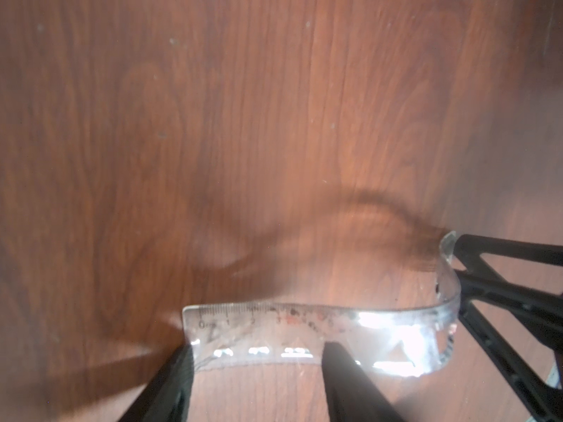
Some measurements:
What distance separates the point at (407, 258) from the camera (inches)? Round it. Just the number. 6
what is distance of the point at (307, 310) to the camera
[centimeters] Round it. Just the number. 12
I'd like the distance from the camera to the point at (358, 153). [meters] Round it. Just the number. 0.12
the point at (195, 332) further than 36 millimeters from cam Yep
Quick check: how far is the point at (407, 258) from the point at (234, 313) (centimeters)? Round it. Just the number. 12
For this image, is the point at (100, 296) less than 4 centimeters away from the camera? Nope
